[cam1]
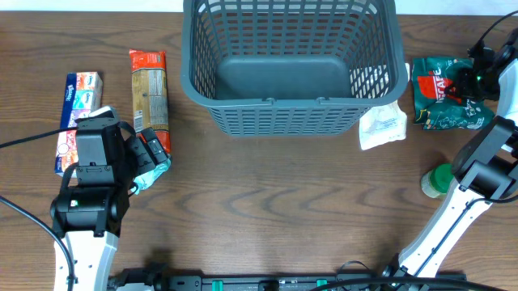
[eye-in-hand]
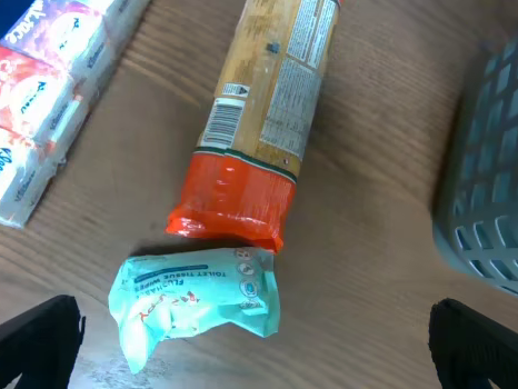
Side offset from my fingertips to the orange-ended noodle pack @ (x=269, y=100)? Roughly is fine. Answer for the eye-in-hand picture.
12 millimeters to the right
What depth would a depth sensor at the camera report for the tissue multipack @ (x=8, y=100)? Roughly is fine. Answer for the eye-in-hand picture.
approx. 238 millimeters
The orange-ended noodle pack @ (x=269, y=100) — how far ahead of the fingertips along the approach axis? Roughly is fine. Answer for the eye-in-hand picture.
approx. 225 millimeters
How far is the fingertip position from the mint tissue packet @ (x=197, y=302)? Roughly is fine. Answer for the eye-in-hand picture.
approx. 148 millimeters
